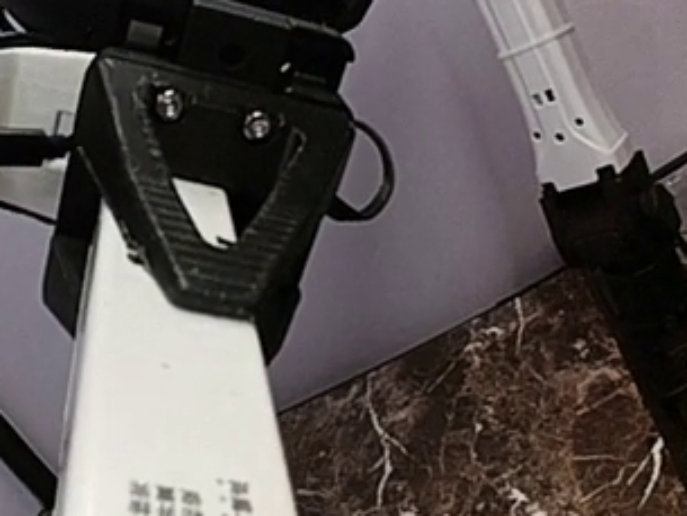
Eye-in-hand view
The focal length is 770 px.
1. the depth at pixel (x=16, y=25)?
24.9 centimetres
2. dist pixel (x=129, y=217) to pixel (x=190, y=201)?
2.1 centimetres
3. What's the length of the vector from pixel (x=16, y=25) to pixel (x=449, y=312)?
66.2 centimetres
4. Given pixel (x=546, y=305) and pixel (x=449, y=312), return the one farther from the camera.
pixel (x=449, y=312)
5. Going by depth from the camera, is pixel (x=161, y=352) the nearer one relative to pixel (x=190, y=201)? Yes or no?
yes
